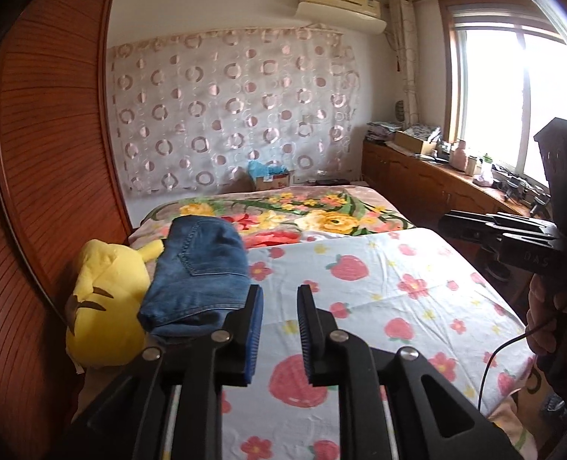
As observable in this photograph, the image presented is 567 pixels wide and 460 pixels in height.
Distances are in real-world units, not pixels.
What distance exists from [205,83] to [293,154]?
1029mm

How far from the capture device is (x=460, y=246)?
1.21 meters

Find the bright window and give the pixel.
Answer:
[508, 98]

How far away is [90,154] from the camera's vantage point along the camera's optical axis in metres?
0.68

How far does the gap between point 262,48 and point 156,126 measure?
1.11m

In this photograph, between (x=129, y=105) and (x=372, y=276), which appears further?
(x=129, y=105)

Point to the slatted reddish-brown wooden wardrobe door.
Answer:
[48, 154]

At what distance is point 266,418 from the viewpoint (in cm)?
19.6

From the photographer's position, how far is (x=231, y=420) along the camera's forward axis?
0.19m

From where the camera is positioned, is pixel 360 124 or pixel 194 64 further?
pixel 360 124

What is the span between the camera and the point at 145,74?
1.32 metres

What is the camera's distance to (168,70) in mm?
1368

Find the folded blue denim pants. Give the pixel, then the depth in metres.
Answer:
(198, 269), 0.356 metres

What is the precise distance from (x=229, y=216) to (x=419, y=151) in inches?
59.64

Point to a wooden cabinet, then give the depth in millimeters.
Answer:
(415,172), 1566 millimeters

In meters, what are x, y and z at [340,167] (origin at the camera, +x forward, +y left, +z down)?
(2.182, -0.564, -0.622)

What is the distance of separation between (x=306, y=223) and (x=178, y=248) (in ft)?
2.65

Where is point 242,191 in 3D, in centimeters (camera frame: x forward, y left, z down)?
(209.4, 37.7, -36.0)

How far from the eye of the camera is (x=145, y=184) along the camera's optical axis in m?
1.80

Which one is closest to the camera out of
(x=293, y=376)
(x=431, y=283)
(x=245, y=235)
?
(x=293, y=376)

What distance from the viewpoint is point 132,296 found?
1.630 feet
